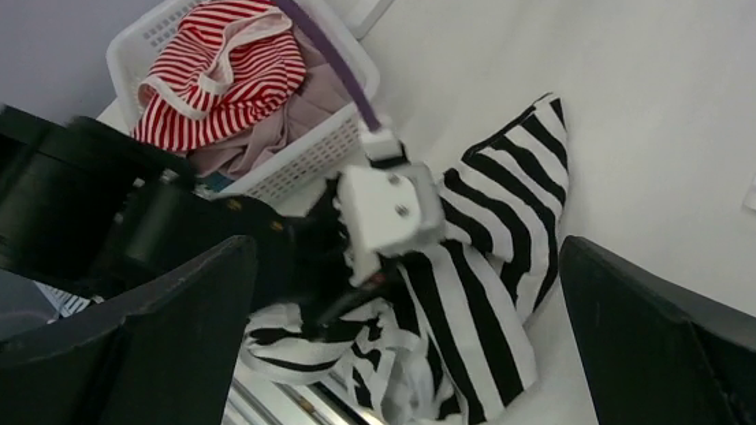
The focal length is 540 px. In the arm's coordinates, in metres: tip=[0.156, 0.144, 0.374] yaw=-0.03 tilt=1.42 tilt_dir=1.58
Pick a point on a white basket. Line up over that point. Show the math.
White basket: pixel (298, 166)
Where the gripper would land: (533, 412)
Gap right in the picture ≈ -0.205 m
Gap up in the picture ≈ 0.239 m
Picture right, in the arm's axes = (cos(yaw), sin(yaw)) = (cos(-0.03), sin(-0.03)) = (1.000, -0.030)
Picture up, in the arm's axes = (-sin(yaw), cos(yaw)) = (0.030, 1.000)
Move = gap right · picture right + gap up · picture up = -0.205 · (1.000, -0.030) + 0.239 · (0.030, 1.000) = (-0.198, 0.245) m
Target = tip + move = (0.156, 0.144) + (-0.198, 0.245) = (-0.042, 0.389) m
Distance to move = √((-0.198)² + 0.245²) = 0.315 m
Lined up before moving (within 0.02 m)? 0.315 ≥ 0.02, so no
